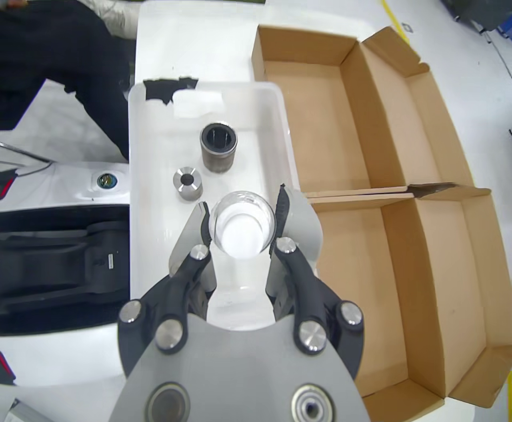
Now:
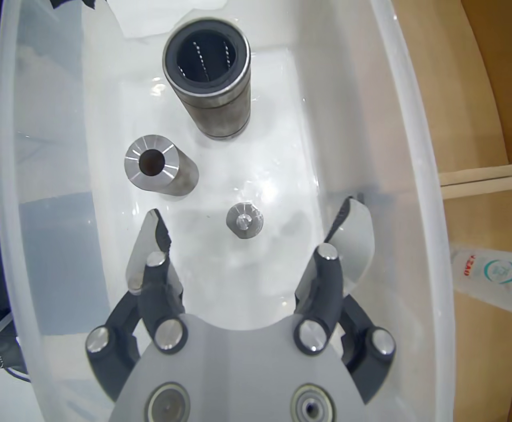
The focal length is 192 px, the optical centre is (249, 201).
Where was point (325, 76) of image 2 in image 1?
[270, 148]
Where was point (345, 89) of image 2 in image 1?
[276, 156]
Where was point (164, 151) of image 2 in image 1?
[194, 175]
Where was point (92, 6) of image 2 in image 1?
[166, 104]
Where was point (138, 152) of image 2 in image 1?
[181, 174]
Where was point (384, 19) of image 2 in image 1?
[286, 135]
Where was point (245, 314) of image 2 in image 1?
[224, 272]
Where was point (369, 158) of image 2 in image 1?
[283, 184]
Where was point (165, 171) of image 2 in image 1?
[192, 185]
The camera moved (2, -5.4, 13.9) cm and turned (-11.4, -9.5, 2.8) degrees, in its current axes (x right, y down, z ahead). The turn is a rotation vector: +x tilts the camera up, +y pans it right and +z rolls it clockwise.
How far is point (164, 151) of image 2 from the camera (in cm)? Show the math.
In image 1: (194, 175)
Lens distortion: small
With the camera's turn undone = (194, 175) rotated by (11.4, 9.5, -2.8) degrees = (223, 138)
Shift in x = 223 - 164 = 59 px
Pixels from centre = 223 - 249 = -26 px
Depth = (focal length * move right - pixels from centre * move ahead) / shift = (192 * 2 - (-26) * 13.9) / 59 = (384 - (-361.4)) / 59 = 745.4 / 59 = 12.6 cm
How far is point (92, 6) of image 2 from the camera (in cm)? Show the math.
In image 1: (166, 104)
Lens distortion: too large to triangulate
Estimated depth ~ 10.9 cm
